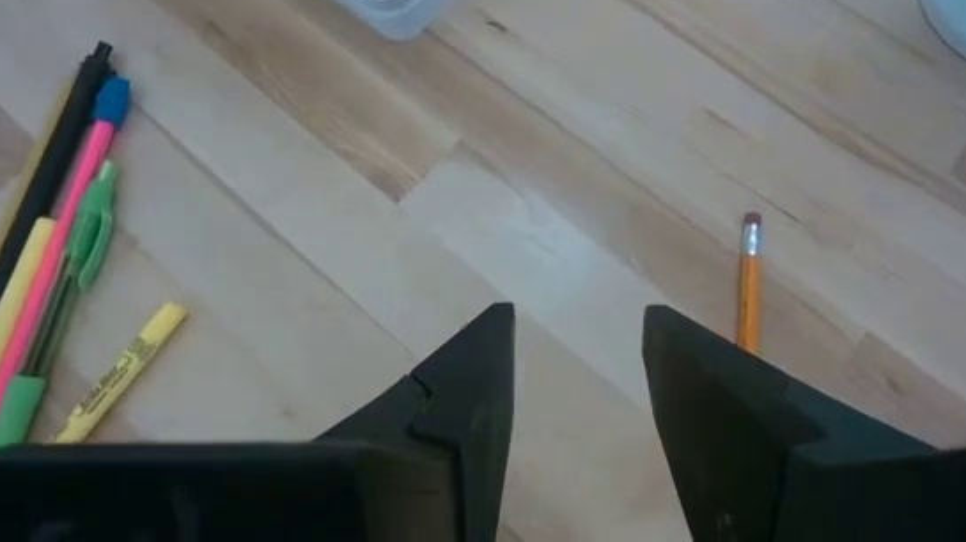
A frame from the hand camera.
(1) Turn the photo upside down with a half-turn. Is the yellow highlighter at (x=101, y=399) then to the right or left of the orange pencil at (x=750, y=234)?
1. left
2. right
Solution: 2
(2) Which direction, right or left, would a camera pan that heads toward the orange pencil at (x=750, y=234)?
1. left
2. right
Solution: 2
